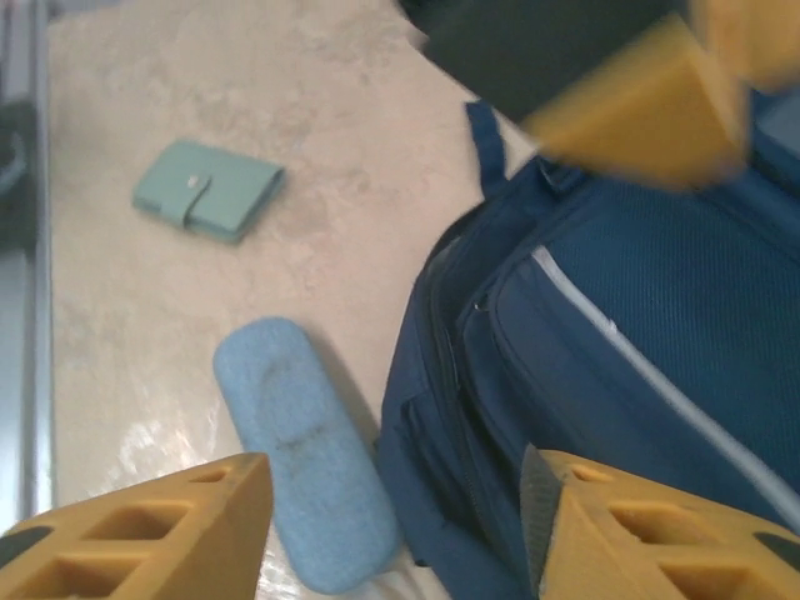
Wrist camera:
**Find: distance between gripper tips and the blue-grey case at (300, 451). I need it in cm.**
Roughly 17.9 cm.

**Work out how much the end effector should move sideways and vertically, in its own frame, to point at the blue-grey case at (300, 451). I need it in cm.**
Left: 5.3 cm; down: 11.7 cm.

